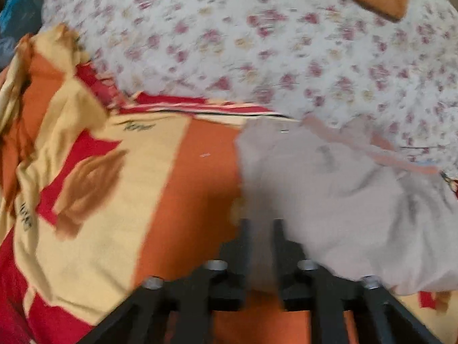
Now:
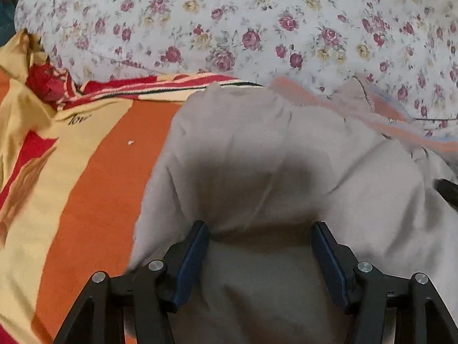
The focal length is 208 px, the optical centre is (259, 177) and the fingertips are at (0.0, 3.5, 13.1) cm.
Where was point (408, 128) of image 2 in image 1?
[394, 156]
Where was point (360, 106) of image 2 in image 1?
[362, 139]
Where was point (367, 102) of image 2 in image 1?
[366, 136]
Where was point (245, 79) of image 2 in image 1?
[280, 111]
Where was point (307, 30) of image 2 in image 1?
[328, 77]
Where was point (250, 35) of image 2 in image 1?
[287, 78]
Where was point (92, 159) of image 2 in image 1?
[173, 164]
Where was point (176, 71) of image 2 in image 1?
[225, 97]
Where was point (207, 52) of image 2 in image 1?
[253, 87]
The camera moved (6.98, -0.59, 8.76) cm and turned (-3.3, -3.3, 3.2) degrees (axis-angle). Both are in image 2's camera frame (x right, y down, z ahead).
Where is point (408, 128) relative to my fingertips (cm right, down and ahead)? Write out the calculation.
Match in image 1: (394, 156)
Lens distortion: too large to triangulate
Depth by eye ≈ 23.9 cm
Right of the camera ≈ 21.6 cm
Down from the camera ≈ -7.0 cm
Offset = (right, down, depth) - fingertips = (21.6, -7.0, 23.9) - (0.0, 3.5, 13.1) = (21.6, -10.5, 10.8) cm
Would closing now pinch that exact spot? no
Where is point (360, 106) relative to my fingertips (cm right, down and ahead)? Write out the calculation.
Match in image 1: (362, 139)
Lens distortion: too large to triangulate
Depth by eye ≈ 24.9 cm
Right of the camera ≈ 14.0 cm
Down from the camera ≈ -9.7 cm
Offset = (right, down, depth) - fingertips = (14.0, -9.7, 24.9) - (0.0, 3.5, 13.1) = (14.0, -13.2, 11.8) cm
Would closing now pinch that exact spot? no
